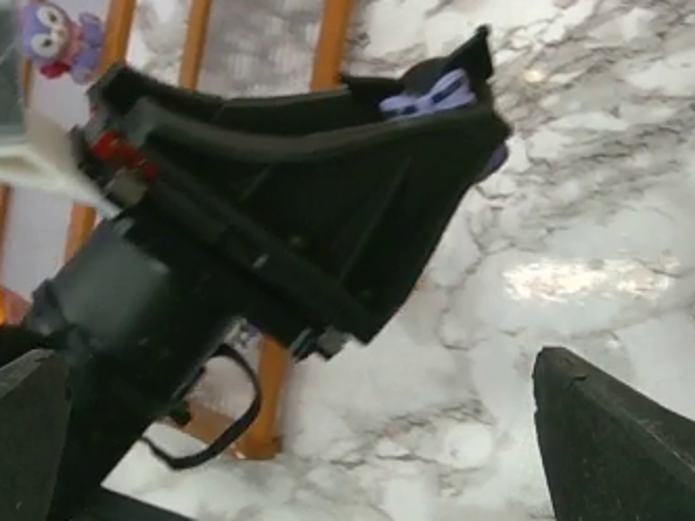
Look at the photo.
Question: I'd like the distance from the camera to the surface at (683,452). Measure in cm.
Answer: 9.4 cm.

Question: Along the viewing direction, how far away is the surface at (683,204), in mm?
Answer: 399 mm.

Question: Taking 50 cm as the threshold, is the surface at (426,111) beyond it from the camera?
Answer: No.

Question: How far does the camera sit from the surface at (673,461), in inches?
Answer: 3.6 in.

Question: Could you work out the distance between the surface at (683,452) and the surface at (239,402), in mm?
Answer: 533 mm.

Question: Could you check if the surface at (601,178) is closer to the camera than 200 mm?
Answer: No.

